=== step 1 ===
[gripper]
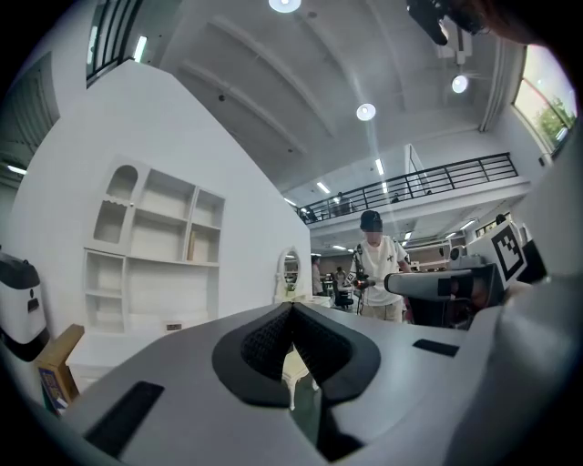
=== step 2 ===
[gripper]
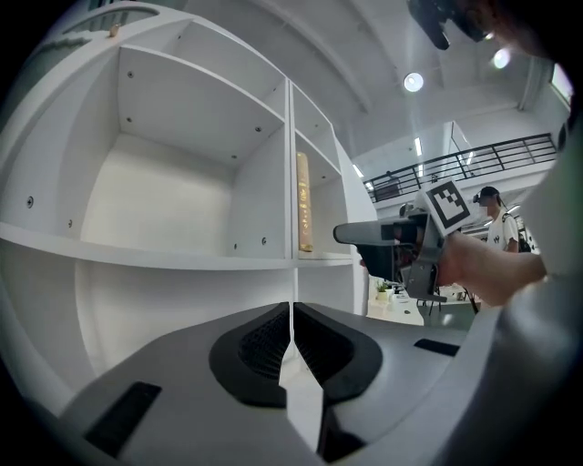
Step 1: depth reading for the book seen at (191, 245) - 36.2 in
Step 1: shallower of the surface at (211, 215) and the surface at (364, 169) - the surface at (211, 215)
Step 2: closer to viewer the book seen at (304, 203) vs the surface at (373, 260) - the surface at (373, 260)
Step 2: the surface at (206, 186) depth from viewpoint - 14.0 in
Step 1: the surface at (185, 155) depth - 44.4 in
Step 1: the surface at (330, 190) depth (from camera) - 206.2 in
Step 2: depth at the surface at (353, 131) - 137.3 in
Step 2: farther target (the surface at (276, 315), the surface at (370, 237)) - the surface at (370, 237)
